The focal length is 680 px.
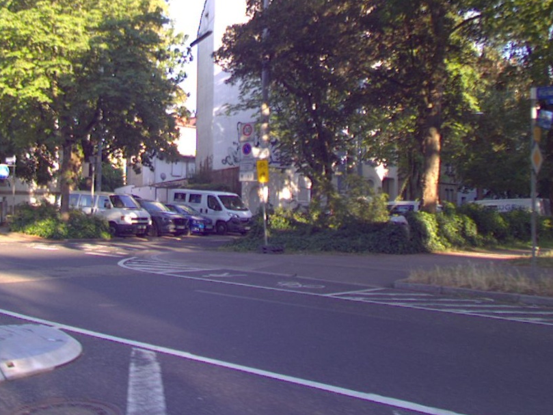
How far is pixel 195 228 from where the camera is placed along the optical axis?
32260mm

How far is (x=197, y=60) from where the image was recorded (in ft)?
193

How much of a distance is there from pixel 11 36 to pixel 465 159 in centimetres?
2510

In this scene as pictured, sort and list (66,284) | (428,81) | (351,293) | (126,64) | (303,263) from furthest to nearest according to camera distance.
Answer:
(126,64) → (428,81) → (303,263) → (351,293) → (66,284)

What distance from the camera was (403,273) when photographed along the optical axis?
14618 millimetres

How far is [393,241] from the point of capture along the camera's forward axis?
63.2 feet

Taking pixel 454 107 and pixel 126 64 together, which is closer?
pixel 454 107

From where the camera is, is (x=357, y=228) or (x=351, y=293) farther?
(x=357, y=228)

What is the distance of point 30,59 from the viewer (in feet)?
76.6

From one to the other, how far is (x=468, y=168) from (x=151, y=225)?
17015 mm

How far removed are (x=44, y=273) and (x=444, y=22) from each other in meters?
16.4

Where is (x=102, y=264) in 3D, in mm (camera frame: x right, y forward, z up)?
(-4040, 15492, -1298)

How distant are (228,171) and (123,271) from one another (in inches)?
1376

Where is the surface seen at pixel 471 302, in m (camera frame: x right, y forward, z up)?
(3.00, 11.41, -1.44)

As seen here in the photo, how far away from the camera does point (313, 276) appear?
14.5m

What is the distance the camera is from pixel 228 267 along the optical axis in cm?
1612

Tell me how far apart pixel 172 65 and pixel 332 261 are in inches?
1727

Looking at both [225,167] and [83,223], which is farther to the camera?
[225,167]

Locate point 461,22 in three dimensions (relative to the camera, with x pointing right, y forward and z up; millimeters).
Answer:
(5654, 22036, 5591)

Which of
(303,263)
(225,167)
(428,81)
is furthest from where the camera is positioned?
(225,167)

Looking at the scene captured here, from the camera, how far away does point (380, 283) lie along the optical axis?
45.4 feet

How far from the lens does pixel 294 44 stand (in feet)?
62.5

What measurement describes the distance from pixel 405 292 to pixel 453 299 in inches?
42.1
